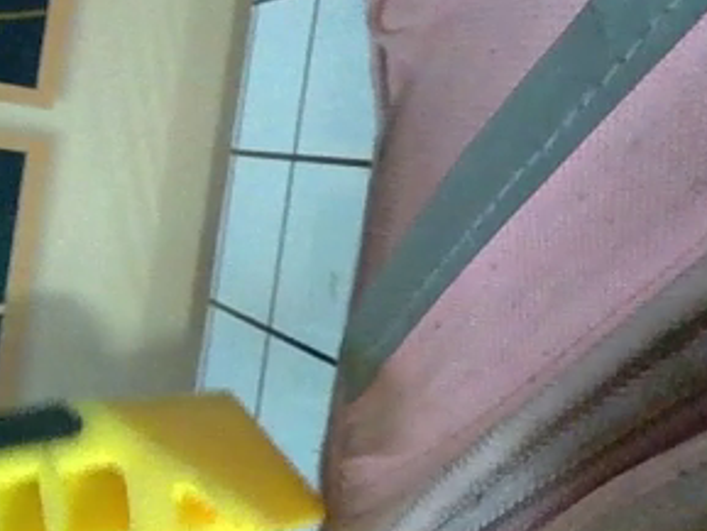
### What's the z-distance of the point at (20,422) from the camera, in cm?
16.2 cm

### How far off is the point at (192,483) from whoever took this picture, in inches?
6.0 in

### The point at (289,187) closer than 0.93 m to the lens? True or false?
true

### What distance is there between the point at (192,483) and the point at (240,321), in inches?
18.4 in

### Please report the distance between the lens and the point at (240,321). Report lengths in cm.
61.7 cm

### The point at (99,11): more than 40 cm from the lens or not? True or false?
true

